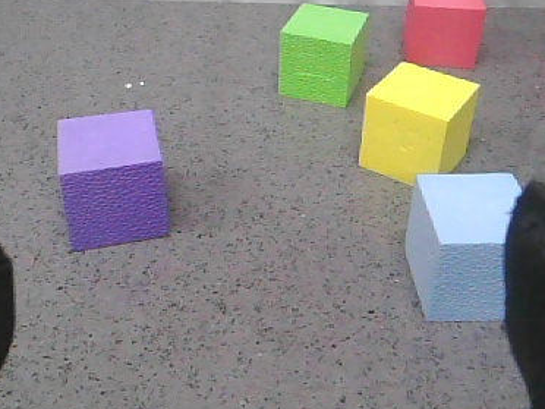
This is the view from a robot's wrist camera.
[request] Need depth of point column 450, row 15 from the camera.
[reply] 23.9 inches
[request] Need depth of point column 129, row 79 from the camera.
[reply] 24.1 inches
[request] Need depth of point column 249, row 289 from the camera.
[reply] 16.9 inches
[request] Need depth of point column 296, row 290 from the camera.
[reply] 16.9 inches
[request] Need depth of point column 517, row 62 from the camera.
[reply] 25.8 inches
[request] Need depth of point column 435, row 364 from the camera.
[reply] 15.5 inches
